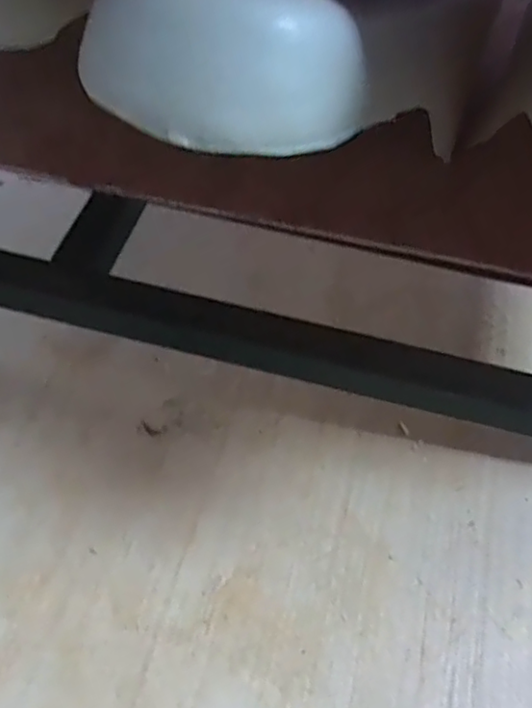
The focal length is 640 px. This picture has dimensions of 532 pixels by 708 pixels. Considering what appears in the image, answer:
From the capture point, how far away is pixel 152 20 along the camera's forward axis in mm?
240

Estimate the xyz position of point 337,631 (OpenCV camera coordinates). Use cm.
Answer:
(5.9, 22.9, 51.7)

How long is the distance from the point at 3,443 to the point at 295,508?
0.301 m

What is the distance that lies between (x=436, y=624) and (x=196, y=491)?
24.0cm

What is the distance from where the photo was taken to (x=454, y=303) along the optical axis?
0.699 m

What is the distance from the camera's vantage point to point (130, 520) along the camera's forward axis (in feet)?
1.920

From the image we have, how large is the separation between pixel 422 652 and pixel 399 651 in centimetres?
1.9

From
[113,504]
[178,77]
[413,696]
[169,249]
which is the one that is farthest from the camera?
[169,249]

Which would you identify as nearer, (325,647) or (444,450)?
(325,647)

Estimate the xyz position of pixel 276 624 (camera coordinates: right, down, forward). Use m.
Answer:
(0.009, 0.226, 0.523)

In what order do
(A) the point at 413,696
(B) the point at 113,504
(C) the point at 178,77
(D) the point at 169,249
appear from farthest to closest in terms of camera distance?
(D) the point at 169,249 → (B) the point at 113,504 → (A) the point at 413,696 → (C) the point at 178,77

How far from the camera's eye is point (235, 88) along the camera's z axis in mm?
243

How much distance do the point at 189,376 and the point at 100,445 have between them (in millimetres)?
114

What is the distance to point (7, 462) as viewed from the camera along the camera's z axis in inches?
24.57

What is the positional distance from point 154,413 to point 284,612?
0.236m

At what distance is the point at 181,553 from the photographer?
564 millimetres

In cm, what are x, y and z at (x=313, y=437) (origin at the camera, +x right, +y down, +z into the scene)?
(4.7, 8.3, 62.9)

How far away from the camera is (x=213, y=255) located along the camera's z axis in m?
0.731

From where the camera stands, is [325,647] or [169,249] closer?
[325,647]

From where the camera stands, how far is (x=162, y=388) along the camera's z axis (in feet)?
2.173

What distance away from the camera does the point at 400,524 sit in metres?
0.568

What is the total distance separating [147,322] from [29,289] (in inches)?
4.61

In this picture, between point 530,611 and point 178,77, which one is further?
point 530,611
